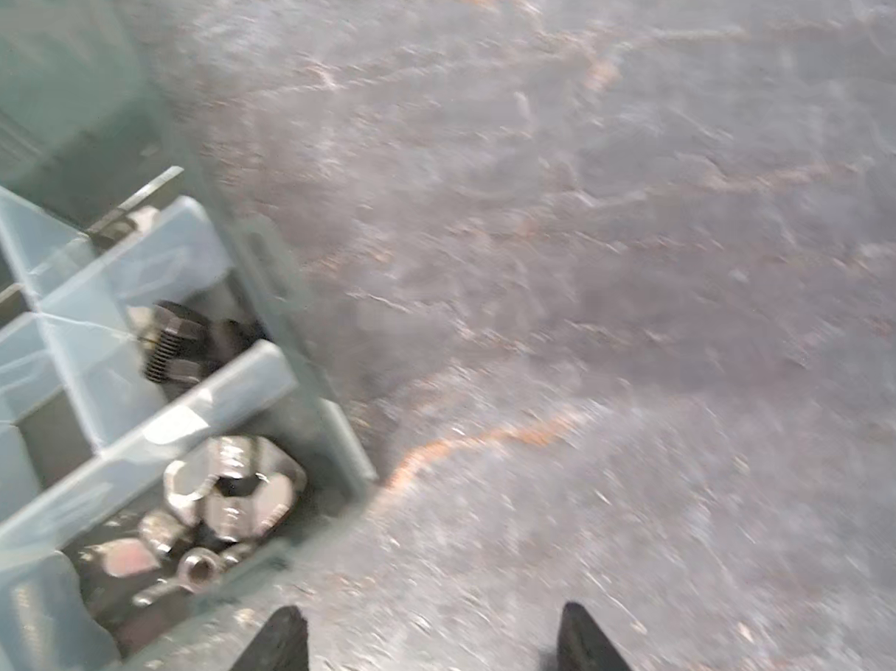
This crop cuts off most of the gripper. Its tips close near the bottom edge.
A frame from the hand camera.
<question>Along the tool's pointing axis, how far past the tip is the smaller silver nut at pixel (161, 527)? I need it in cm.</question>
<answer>Approximately 9.9 centimeters.</answer>
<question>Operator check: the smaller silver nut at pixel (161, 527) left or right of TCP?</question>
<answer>Left.</answer>
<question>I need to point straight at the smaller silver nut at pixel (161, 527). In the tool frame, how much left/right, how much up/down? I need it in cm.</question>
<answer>11.4 centimeters to the left and 6.9 centimeters down.</answer>
